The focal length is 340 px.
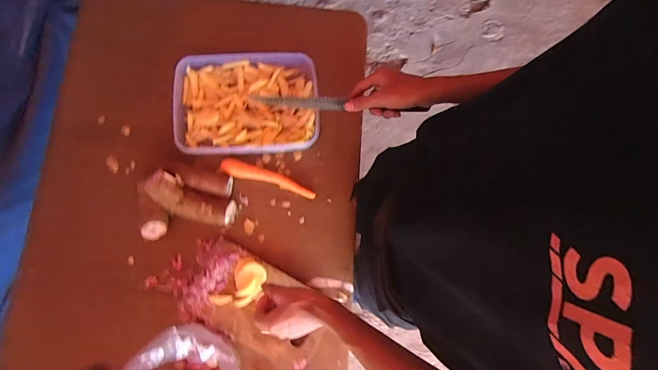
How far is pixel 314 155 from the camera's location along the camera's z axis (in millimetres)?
684

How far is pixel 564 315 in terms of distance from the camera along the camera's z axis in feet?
0.528

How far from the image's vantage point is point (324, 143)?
684 millimetres

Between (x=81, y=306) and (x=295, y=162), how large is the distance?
1.508ft

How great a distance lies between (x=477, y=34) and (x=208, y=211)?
159.7 centimetres

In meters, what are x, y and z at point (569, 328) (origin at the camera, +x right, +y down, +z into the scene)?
(0.111, 0.066, 0.157)

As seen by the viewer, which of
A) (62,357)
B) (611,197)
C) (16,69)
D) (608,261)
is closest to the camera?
(608,261)

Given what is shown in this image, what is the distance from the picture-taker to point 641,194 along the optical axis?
0.890ft

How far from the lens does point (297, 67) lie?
0.703m

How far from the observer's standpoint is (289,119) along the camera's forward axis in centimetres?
68.1

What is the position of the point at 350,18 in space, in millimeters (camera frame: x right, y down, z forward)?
(46, -365, 742)

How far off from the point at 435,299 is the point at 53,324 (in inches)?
25.69

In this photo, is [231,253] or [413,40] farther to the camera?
[413,40]

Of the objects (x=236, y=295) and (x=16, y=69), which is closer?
(x=236, y=295)

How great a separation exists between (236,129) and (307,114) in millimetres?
142

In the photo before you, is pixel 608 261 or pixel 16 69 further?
pixel 16 69

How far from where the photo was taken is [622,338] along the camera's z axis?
135 millimetres

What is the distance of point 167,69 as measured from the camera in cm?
72.9

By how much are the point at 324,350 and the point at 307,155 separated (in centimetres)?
36.7

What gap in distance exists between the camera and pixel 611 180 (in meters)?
0.282

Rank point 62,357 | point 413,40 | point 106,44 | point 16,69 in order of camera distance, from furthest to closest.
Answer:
1. point 413,40
2. point 16,69
3. point 106,44
4. point 62,357

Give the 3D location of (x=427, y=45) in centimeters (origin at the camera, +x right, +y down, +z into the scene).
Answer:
(46.9, -66.2, 161.6)

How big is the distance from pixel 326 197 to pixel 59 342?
0.535 meters
